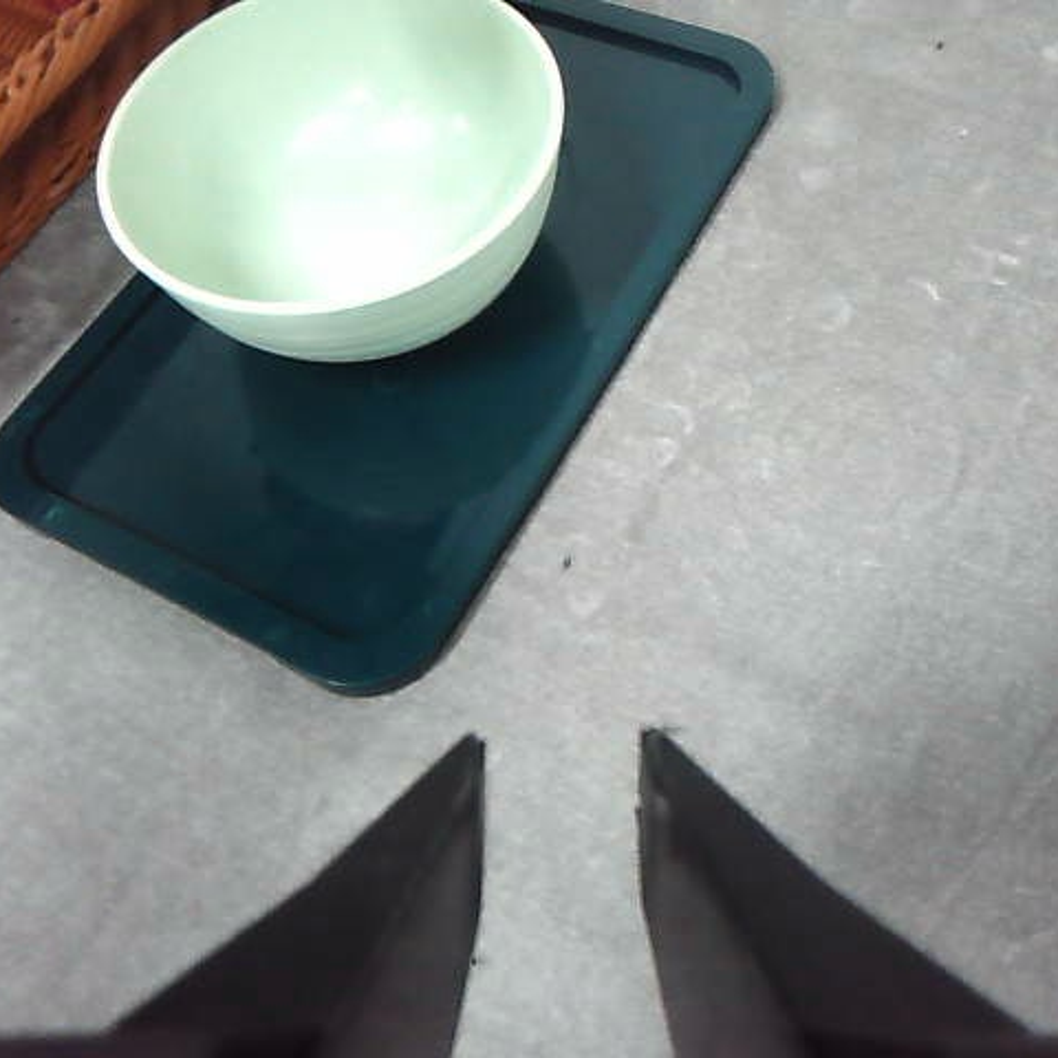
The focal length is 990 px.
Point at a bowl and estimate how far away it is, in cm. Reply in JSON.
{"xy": [327, 170], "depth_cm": 33.1}
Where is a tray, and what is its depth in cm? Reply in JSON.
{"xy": [327, 508], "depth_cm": 29.6}
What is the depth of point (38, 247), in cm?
35.8
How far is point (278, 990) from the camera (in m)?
0.071
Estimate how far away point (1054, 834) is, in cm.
24.2
